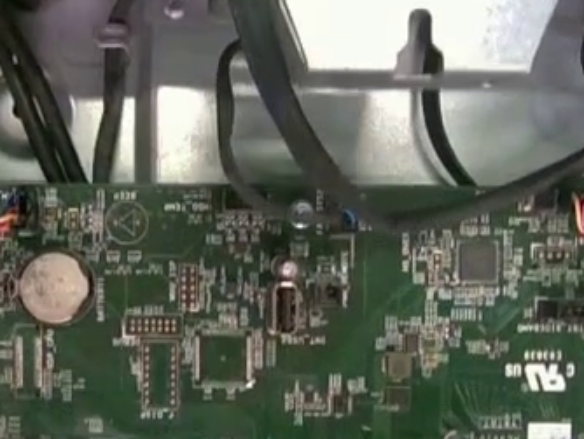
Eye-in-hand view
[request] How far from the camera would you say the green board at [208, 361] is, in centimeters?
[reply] About 19.9 cm
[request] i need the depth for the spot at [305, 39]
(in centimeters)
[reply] About 12.4 cm
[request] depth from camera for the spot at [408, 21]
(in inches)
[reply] About 5.0 in
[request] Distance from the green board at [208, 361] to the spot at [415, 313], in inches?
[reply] About 2.4 in
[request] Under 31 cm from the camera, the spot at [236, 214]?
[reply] Yes
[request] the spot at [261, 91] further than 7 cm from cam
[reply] Yes
